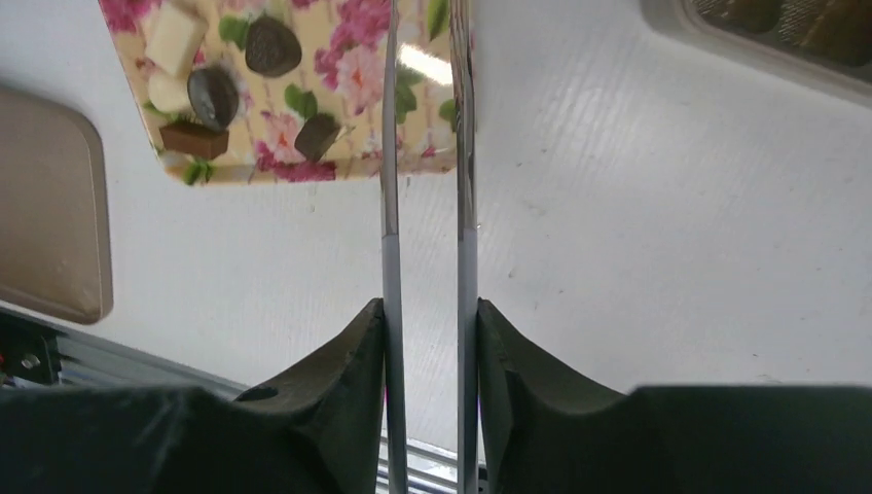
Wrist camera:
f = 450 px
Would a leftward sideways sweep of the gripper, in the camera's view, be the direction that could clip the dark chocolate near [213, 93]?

yes

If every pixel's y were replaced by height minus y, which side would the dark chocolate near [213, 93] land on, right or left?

left

